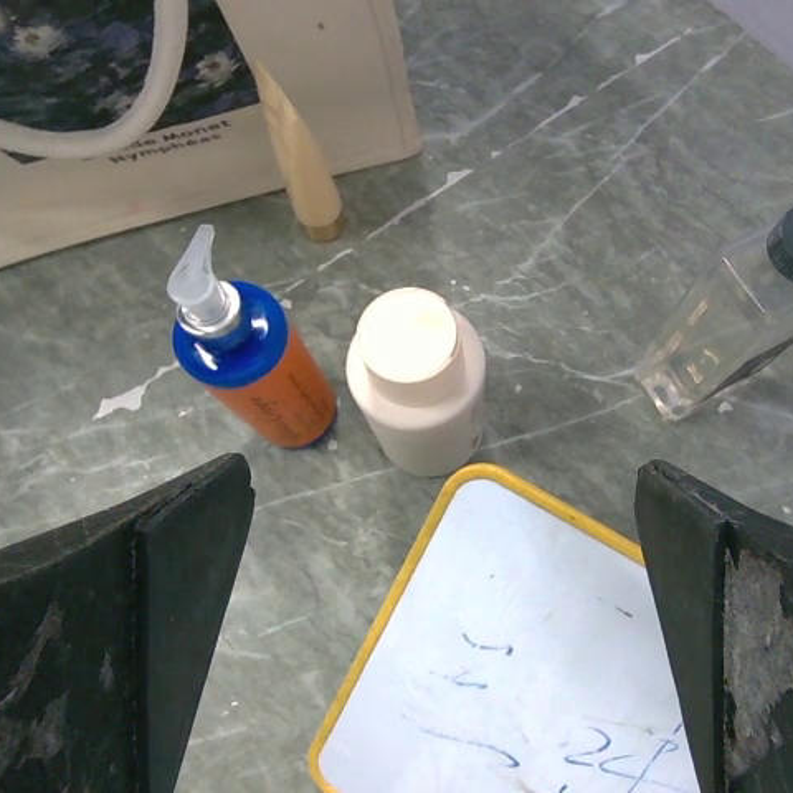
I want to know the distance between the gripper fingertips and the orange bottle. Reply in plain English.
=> The orange bottle sits 7.5 inches from the gripper's fingertips.
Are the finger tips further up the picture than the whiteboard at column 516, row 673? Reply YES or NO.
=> YES.
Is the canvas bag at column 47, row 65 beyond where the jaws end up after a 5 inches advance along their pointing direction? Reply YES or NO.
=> YES
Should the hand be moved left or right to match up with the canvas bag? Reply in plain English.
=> Aligning the TCP with the canvas bag requires a shift to the left.
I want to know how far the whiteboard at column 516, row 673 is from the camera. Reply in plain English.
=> The camera sees the whiteboard at a depth of 11.8 inches.
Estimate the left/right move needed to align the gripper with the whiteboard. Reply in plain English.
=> Centering the tool tip on the whiteboard calls for a sideways translation of 1.0 inches to the right.
